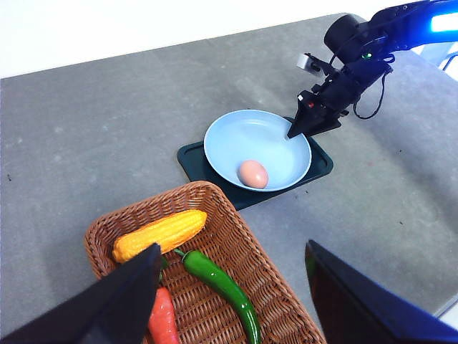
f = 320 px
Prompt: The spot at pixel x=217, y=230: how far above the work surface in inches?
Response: 1.0 in.

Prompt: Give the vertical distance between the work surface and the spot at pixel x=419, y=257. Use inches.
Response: 0.0 in.

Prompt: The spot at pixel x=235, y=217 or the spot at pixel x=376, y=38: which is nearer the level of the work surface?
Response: The spot at pixel x=235, y=217.

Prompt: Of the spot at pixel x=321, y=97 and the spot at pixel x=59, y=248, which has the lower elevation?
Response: The spot at pixel x=59, y=248.

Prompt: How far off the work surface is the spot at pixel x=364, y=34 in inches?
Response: 9.6 in.

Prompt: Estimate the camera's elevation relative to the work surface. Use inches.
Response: 18.1 in.

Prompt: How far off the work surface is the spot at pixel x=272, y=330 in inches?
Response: 0.7 in.

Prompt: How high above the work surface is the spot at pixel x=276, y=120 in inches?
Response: 1.1 in.

